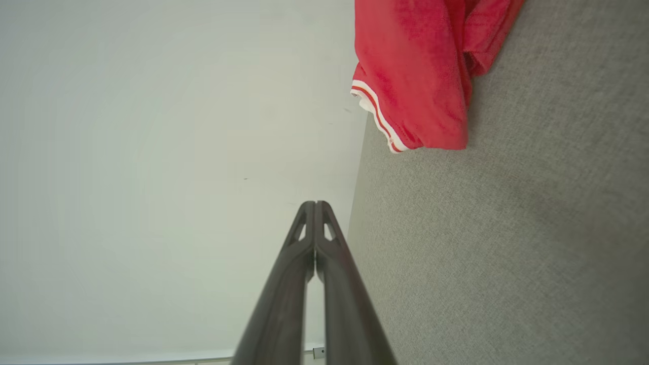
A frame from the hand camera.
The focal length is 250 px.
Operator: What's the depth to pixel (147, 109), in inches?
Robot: Around 18.6 inches.
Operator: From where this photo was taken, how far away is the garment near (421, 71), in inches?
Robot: 5.6 inches, roughly.
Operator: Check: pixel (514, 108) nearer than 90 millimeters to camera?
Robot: no
